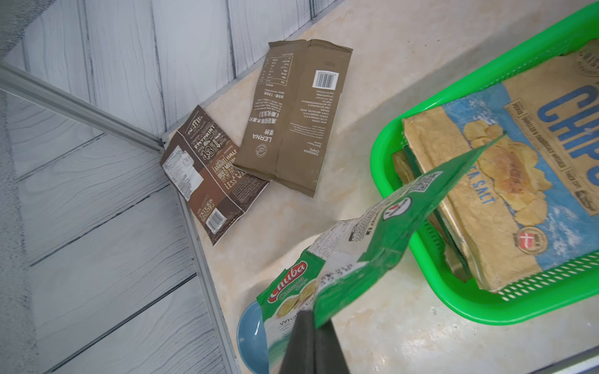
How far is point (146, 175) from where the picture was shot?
1.651ft

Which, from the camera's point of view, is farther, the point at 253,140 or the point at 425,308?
the point at 253,140

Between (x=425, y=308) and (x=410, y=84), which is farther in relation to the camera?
(x=410, y=84)

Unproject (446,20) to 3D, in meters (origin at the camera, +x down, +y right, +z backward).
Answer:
(-0.305, 0.260, -0.387)

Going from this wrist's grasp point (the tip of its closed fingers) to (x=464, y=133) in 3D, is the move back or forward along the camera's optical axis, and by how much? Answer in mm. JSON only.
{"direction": "forward", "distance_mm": 163}

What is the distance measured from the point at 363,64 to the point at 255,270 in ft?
1.45

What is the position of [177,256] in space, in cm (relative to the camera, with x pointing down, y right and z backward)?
(12.4, -28.0, -45.5)

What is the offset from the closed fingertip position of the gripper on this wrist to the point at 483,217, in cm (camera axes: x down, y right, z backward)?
(-2.9, 20.1, -14.2)

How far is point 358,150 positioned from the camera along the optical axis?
396 millimetres

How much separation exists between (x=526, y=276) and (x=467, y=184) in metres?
0.11

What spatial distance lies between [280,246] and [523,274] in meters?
0.34

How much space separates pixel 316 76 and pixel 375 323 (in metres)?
0.42

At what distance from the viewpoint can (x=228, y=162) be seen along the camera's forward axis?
456 mm

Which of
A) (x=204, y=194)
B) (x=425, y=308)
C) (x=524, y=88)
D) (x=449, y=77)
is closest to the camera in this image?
(x=524, y=88)

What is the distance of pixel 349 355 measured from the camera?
34.7 cm

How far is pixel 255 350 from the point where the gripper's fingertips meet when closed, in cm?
34.0

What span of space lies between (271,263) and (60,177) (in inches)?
15.22

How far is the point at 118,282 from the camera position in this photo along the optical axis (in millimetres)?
348

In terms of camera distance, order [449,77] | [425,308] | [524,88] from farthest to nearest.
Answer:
[449,77]
[425,308]
[524,88]

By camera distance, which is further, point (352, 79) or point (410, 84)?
point (352, 79)

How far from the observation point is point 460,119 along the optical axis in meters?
0.27

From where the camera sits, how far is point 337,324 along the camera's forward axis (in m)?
0.36

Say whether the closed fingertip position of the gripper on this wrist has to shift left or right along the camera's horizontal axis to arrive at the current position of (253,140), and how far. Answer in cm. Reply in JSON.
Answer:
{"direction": "left", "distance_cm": 10.7}

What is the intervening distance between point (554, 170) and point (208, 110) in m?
0.61

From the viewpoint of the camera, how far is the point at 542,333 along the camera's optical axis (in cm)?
28.8

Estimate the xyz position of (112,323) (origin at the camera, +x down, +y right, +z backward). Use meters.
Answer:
(0.180, -0.294, -0.316)

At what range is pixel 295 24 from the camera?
47.0 centimetres
